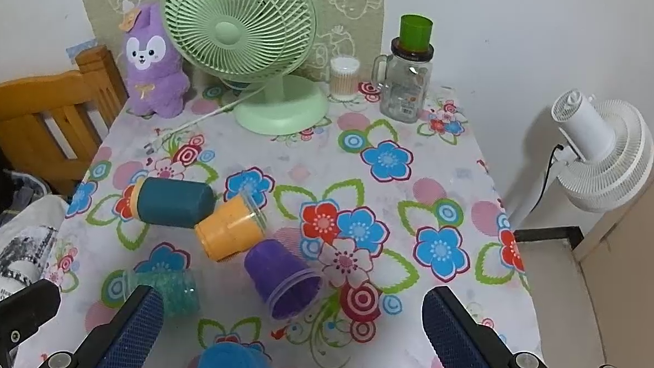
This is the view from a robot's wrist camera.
To get to the purple plush toy, must the purple cup at pixel (287, 285) move right or left in the picture? Format: JSON
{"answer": "left"}
To land on the orange cup at pixel (234, 228), should the purple plush toy move up or down on screen? Format: JSON
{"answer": "down"}
If a person carried the purple plush toy to the orange cup at pixel (234, 228), would they be moving it farther from the camera or closer to the camera? Format: JSON
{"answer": "closer"}
On the screen, to get to the purple plush toy, which vertical direction does the green desk fan need to take? Format: JSON
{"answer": "down"}
